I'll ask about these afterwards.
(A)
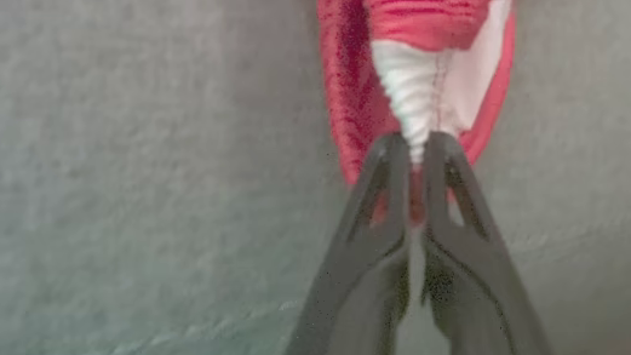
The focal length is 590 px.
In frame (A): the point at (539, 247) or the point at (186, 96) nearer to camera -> That's the point at (186, 96).
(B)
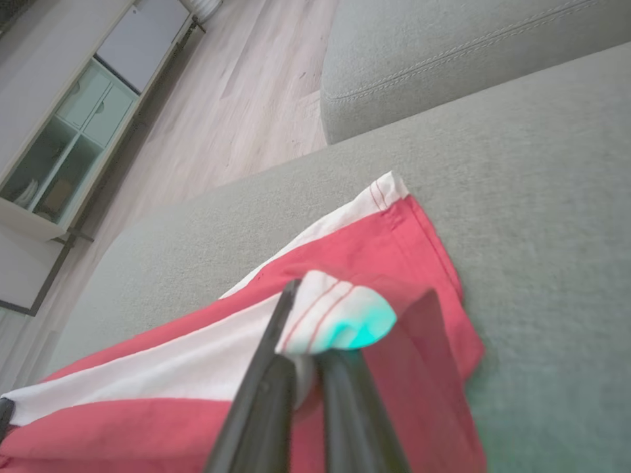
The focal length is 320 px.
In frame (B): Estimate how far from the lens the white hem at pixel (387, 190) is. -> It's about 21.8 centimeters away.
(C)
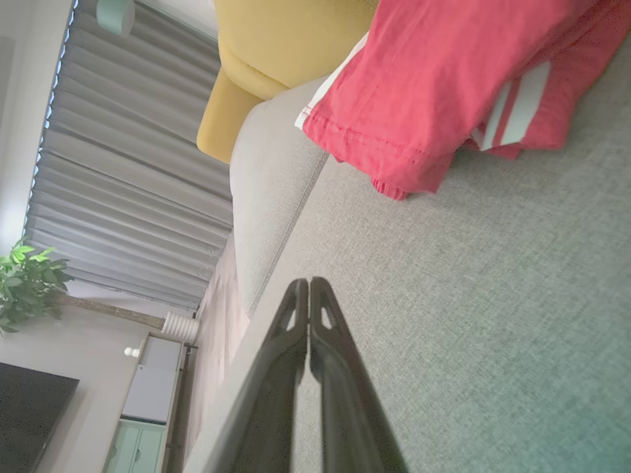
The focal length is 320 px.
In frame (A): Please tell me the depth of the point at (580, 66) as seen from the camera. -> About 18.1 centimeters from the camera.
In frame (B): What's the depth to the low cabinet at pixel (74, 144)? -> I'd say 180.1 centimeters.
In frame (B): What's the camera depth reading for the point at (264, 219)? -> Close to 30.3 centimeters.
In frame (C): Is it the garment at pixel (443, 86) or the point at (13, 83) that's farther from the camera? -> The point at (13, 83), by depth.
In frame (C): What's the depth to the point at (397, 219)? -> Maybe 21.6 centimeters.
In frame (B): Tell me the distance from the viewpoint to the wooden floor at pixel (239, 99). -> Maybe 153.8 centimeters.
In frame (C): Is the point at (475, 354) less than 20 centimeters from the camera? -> Yes.
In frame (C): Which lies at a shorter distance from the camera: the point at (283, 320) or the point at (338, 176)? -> It looks like the point at (283, 320) is nearer.
